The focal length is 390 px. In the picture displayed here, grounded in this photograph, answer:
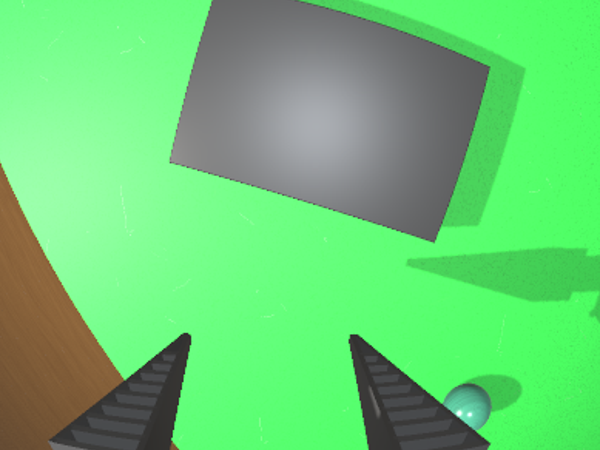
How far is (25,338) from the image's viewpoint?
1168 mm

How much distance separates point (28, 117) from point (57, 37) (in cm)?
6.6

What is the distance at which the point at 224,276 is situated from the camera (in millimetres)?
257

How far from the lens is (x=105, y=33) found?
21.8cm

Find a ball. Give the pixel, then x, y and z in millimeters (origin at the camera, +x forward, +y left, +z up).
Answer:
[469, 404], at (240, -125, -128)

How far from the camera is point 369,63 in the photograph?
0.189 metres

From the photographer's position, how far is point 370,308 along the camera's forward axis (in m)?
0.259

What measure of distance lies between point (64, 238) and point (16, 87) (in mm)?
128

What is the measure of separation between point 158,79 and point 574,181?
0.976 feet

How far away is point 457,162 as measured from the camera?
0.654ft

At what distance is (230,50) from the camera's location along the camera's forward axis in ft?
0.621

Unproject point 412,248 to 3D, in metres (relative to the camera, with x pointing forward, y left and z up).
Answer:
(0.247, -0.074, -0.015)

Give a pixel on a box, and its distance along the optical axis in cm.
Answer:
(329, 110), 19.6 cm

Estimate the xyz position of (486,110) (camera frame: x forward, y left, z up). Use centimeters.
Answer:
(22.3, -12.2, 7.4)

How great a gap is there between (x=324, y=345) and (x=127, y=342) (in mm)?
156

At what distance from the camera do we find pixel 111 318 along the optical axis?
271 millimetres
